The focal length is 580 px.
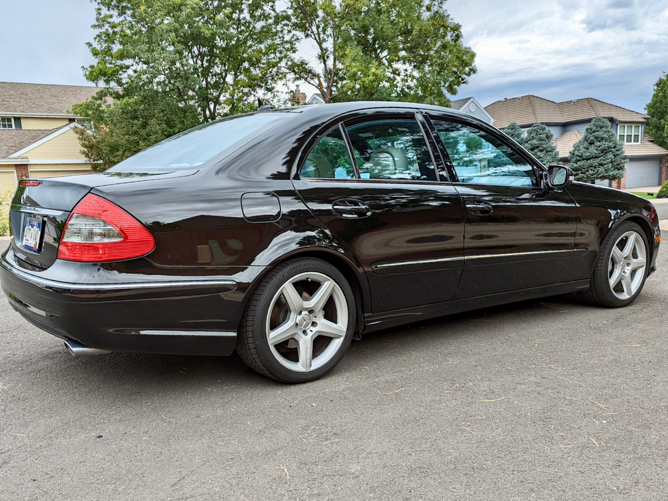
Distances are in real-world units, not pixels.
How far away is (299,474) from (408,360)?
58.1 inches

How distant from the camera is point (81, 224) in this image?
2.65 m

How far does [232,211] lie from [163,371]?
1.21 meters

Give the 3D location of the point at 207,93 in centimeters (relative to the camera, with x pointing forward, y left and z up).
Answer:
(2952, 646, 807)

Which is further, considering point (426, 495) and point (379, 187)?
point (379, 187)

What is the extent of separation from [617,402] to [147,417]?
7.69 ft

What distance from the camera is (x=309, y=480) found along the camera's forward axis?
88.5 inches

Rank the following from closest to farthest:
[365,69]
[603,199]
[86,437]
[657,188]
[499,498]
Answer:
[499,498]
[86,437]
[603,199]
[365,69]
[657,188]

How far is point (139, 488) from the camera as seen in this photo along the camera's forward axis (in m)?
2.17

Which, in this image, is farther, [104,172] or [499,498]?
[104,172]

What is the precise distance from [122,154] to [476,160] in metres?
26.0

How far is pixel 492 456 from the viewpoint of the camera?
2418mm

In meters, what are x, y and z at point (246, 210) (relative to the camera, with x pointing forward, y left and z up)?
(2.90, 0.44, 0.20)

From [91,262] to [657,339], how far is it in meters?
3.65

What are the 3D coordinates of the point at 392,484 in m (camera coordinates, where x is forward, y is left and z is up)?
(2.21, -0.22, -0.89)

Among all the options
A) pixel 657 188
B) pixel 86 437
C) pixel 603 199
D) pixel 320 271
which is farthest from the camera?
pixel 657 188

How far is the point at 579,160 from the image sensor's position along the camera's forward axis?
3568 cm

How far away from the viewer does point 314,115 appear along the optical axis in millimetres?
3389

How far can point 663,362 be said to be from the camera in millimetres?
3547

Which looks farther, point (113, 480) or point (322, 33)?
point (322, 33)

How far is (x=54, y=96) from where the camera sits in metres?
36.9

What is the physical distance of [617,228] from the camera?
4.79 m

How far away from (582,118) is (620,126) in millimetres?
3228
